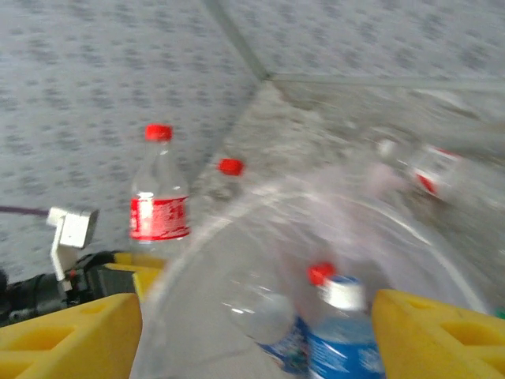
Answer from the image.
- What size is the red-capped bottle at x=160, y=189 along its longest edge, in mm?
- 147 mm
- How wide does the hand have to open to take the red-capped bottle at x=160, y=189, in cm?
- 6.2 cm
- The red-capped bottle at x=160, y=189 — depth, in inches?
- 13.5 in
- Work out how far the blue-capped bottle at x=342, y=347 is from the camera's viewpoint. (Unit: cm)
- 24.7 cm
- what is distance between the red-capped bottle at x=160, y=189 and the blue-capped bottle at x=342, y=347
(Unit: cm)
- 23.7 cm
